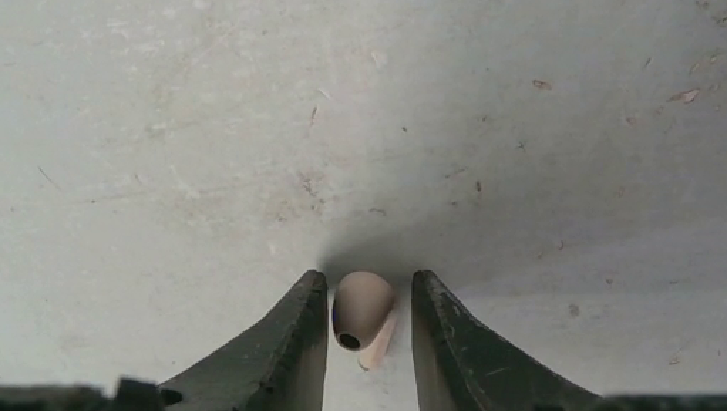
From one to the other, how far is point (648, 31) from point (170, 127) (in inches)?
3.90

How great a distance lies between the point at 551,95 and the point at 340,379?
0.10m

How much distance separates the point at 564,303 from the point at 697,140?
0.05m

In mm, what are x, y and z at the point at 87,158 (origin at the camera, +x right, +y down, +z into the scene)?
(-62, -11, 139)

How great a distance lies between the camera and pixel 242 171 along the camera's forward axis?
138 mm

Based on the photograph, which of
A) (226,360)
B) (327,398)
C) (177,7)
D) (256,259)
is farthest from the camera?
(327,398)

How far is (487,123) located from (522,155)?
0.037ft

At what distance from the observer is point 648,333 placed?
15.5cm

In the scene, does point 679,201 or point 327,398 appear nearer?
point 679,201

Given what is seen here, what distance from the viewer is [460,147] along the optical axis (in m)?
0.13

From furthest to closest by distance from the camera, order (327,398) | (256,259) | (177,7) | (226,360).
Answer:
(327,398) → (256,259) → (177,7) → (226,360)

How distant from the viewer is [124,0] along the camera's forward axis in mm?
119

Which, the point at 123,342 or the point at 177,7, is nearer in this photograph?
the point at 177,7

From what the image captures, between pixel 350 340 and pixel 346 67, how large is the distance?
63 mm

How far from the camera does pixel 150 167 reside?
0.14m

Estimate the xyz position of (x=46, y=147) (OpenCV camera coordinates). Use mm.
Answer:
(-71, -13, 137)

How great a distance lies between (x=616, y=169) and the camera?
0.432 ft

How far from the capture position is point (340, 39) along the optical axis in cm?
12.1

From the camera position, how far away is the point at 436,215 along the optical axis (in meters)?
0.14

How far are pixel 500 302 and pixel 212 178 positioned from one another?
0.248 feet

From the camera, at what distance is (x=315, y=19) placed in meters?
0.12

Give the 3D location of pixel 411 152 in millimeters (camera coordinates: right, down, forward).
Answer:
(10, -11, 132)

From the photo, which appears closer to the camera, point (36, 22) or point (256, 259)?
point (36, 22)
